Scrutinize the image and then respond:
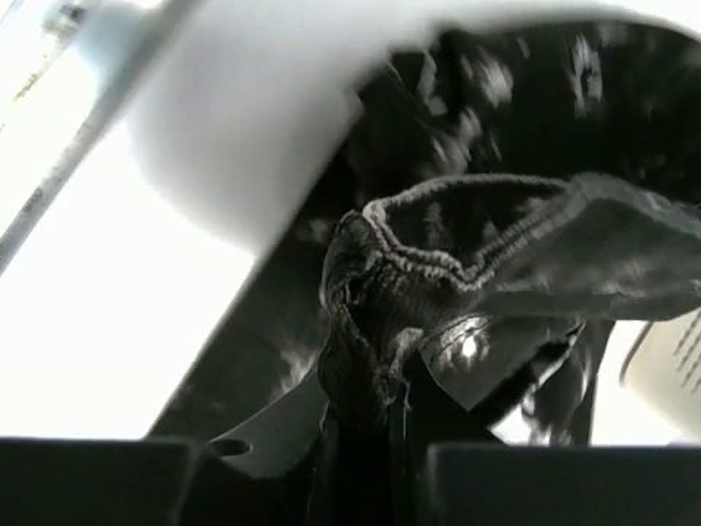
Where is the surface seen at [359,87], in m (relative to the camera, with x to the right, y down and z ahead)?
(0.005, -0.089, 0.294)

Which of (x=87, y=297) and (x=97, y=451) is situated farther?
(x=87, y=297)

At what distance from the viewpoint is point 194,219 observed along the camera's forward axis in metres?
0.283

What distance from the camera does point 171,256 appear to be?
0.285 metres

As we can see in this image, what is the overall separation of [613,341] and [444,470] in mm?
536

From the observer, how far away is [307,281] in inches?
12.51

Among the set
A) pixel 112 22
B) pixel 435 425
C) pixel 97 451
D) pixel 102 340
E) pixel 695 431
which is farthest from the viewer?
pixel 695 431

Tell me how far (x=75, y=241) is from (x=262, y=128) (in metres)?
0.097

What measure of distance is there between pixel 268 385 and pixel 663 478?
1.043 feet

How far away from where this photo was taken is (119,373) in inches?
11.70

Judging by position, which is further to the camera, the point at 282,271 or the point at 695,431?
the point at 695,431

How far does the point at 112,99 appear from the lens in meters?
0.246

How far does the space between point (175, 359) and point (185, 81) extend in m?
0.141

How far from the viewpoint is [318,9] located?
269mm

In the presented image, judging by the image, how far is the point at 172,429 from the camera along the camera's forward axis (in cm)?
32.3

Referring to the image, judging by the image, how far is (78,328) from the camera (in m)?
0.278

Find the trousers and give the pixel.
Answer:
(413, 256)

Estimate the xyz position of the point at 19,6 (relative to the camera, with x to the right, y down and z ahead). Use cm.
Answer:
(-12.1, -9.4, 22.0)
